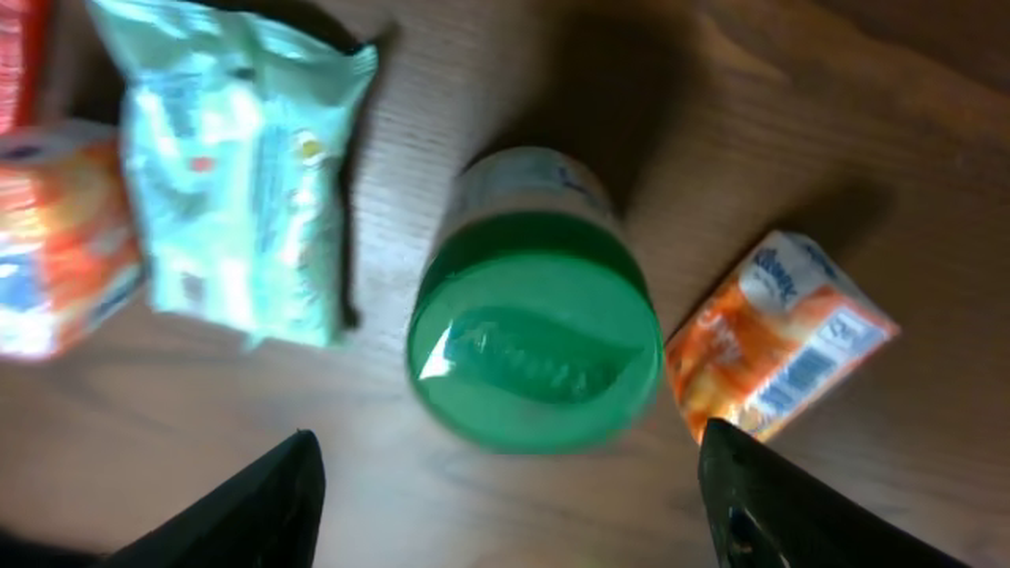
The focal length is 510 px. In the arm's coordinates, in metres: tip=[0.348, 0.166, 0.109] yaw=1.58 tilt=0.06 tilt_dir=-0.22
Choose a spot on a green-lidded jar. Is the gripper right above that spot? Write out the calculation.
Green-lidded jar: pixel (534, 340)
Spot straight below the gripper: (502, 353)
Offset right in the image ≈ 0.007 m
Offset up in the image ≈ 0.004 m
Image right, in the arm's axes = (cos(yaw), sin(yaw)) = (cos(1.58), sin(1.58)) = (-0.009, 1.000)
Image up, in the arm's axes = (-sin(yaw), cos(yaw)) = (-1.000, -0.009)
Move = offset right × image right + offset up × image up = 0.007 × (-0.009, 1.000) + 0.004 × (-1.000, -0.009) = (-0.004, 0.007) m
Target = tip + move = (0.348, 0.166) + (-0.004, 0.007) = (0.344, 0.173) m
Length of the move = √((-0.004)² + 0.007²) = 0.008 m
Lined up (within 0.02 m)? 0.008 < 0.02, so yes
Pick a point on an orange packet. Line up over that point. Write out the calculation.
Orange packet: pixel (786, 328)
Spot straight below the gripper: (502, 353)
Offset right in the image ≈ 0.092 m
Offset up in the image ≈ -0.016 m (measured in the arm's xy plane; from this camera angle, the point appears above the landing spot)
Image right, in the arm's axes = (cos(yaw), sin(yaw)) = (cos(1.58), sin(1.58)) = (-0.009, 1.000)
Image up, in the arm's axes = (-sin(yaw), cos(yaw)) = (-1.000, -0.009)
Move = offset right × image right + offset up × image up = 0.092 × (-0.009, 1.000) + (-0.016) × (-1.000, -0.009) = (0.015, 0.092) m
Target = tip + move = (0.348, 0.166) + (0.015, 0.092) = (0.363, 0.258) m
Length of the move = √(0.015² + 0.092²) = 0.093 m
Lined up before moving (within 0.02 m)? 0.093 ≥ 0.02, so no
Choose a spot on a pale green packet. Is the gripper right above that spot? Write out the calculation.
Pale green packet: pixel (243, 95)
Spot straight below the gripper: (502, 353)
Offset right in the image ≈ -0.083 m
Offset up in the image ≈ 0.052 m
Image right, in the arm's axes = (cos(yaw), sin(yaw)) = (cos(1.58), sin(1.58)) = (-0.009, 1.000)
Image up, in the arm's axes = (-sin(yaw), cos(yaw)) = (-1.000, -0.009)
Move = offset right × image right + offset up × image up = -0.083 × (-0.009, 1.000) + 0.052 × (-1.000, -0.009) = (-0.051, -0.083) m
Target = tip + move = (0.348, 0.166) + (-0.051, -0.083) = (0.297, 0.083) m
Length of the move = √((-0.051)² + (-0.083)²) = 0.097 m
Lined up (within 0.02 m)? 0.097 ≥ 0.02, so no
